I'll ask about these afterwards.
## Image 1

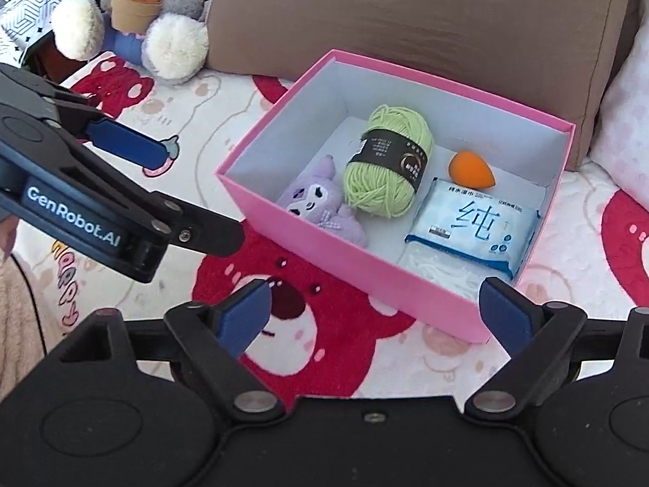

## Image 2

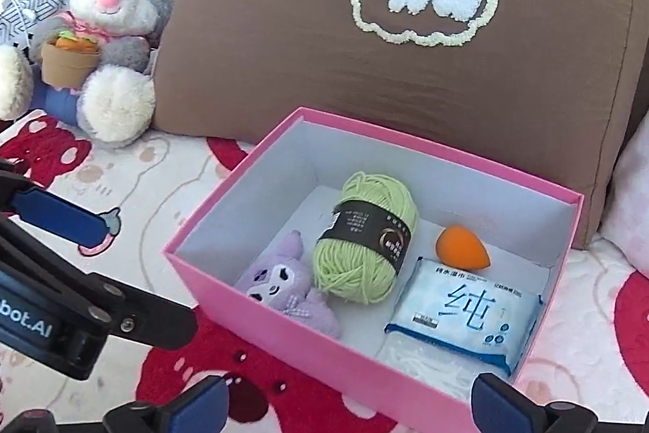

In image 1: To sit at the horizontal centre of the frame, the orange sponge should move left.
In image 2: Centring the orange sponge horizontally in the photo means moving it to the left.
